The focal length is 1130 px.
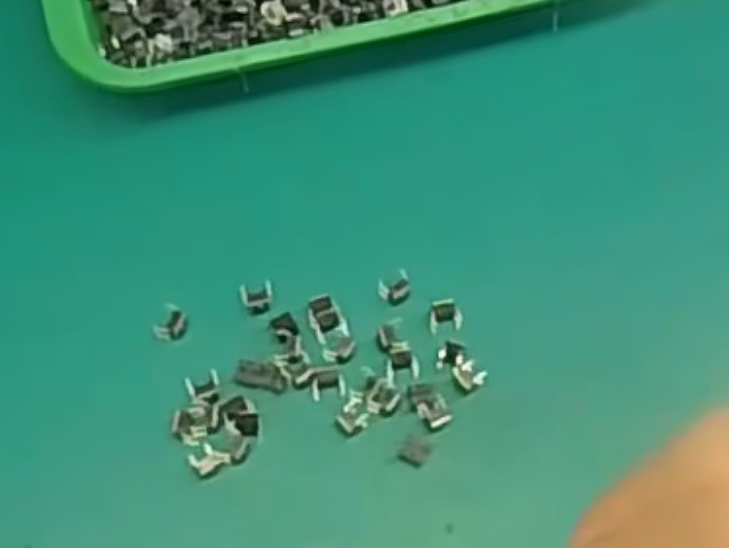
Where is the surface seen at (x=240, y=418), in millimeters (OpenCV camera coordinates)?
(-31, 36, 290)

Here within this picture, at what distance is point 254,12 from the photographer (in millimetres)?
328

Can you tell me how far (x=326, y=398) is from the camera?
29.6 cm

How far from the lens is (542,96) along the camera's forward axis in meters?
1.02

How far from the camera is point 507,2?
1.089 ft

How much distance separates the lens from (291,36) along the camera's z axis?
1.059 feet

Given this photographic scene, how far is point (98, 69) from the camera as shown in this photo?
31.4cm

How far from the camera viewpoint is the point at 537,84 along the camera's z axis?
102.5 cm

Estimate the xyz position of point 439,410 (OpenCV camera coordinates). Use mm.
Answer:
(19, 35, 295)

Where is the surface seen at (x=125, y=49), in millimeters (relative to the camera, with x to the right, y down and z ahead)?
(-69, -65, 325)

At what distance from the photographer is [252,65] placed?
12.41 inches

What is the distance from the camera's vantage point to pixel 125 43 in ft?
1.07
